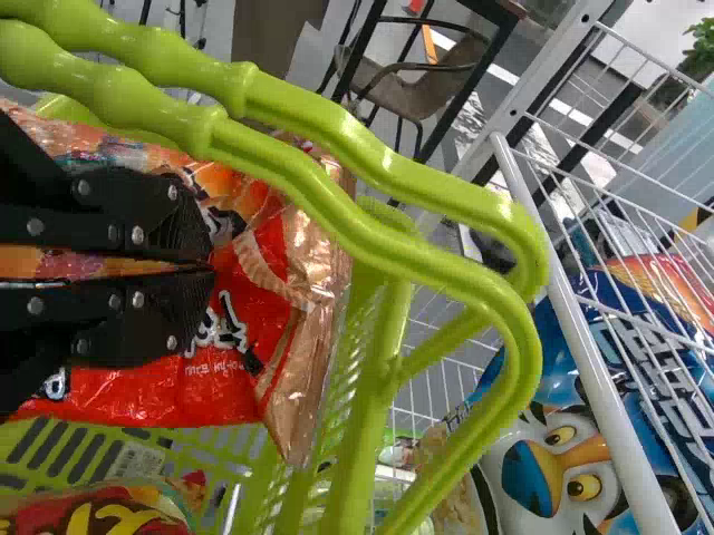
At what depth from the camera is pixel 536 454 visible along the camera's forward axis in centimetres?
34.5

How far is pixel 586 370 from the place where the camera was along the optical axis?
0.621ft

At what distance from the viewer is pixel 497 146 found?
1.133 ft

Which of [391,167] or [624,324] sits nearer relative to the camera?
[391,167]

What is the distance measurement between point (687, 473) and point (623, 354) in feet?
0.274

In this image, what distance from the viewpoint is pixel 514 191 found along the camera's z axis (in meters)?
0.302

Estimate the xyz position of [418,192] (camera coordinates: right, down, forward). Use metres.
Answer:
(0.015, -0.019, 0.113)

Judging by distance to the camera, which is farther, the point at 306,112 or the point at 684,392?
the point at 684,392

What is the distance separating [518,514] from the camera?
335mm

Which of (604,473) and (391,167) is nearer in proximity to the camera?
(391,167)

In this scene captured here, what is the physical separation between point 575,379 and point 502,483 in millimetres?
103

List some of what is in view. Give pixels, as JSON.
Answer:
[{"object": "red snack bag", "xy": [230, 373]}]

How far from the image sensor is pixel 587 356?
0.193 m

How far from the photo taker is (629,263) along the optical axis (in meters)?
0.375

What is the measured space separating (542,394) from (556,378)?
0.017m

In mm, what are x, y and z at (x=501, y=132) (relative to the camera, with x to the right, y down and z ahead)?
(113, -109, 357)

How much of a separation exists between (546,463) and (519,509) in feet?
0.137

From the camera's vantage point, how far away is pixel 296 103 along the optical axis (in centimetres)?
11.1
